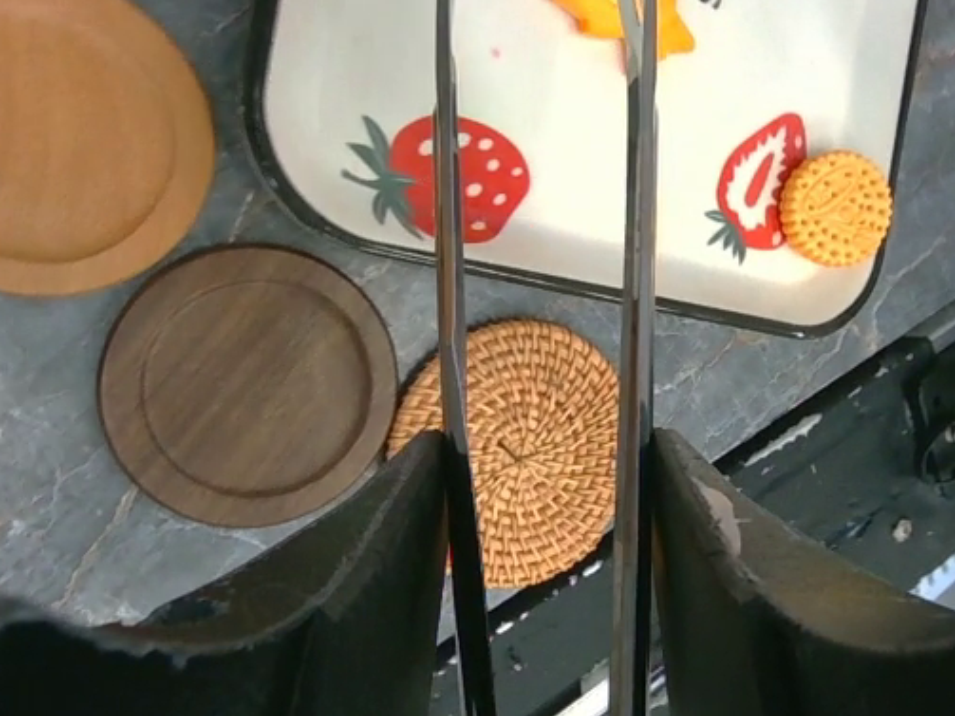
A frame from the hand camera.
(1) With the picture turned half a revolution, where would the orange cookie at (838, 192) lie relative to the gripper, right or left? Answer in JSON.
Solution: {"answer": "left"}
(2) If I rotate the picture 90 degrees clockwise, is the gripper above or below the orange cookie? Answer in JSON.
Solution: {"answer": "above"}
